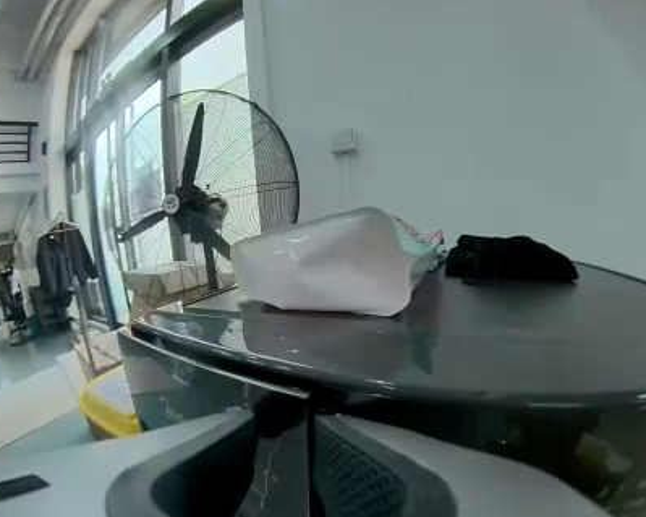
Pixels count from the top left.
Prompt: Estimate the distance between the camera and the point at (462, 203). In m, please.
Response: 0.764m.

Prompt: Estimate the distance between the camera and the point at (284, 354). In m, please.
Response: 0.115m.

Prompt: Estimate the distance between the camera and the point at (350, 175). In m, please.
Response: 0.886m.

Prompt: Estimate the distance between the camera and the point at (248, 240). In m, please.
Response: 0.215m.

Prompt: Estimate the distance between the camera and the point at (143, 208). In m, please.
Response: 1.833m.

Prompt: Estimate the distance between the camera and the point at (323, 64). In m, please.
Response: 0.856m.

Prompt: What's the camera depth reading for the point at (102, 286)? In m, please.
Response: 2.263m.

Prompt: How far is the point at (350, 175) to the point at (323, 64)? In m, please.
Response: 0.475m.

